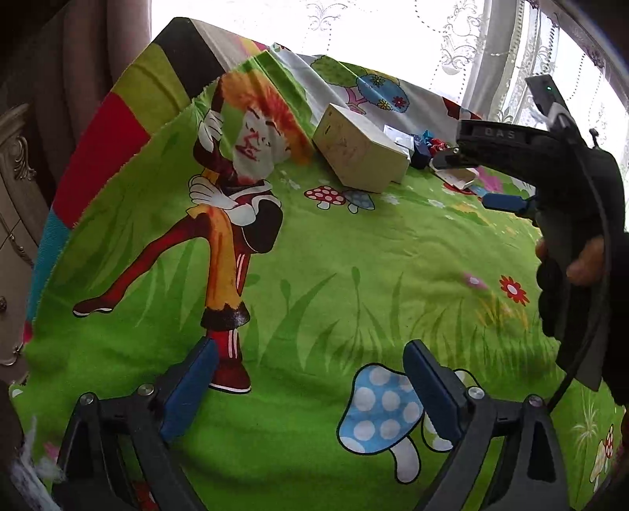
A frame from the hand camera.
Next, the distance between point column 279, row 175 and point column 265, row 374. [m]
0.171 m
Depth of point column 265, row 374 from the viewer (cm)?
11.2 cm
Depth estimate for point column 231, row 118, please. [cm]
15.2 cm
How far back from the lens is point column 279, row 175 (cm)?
21.0 cm
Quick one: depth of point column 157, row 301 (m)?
0.097 m
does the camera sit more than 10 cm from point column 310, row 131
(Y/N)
Y
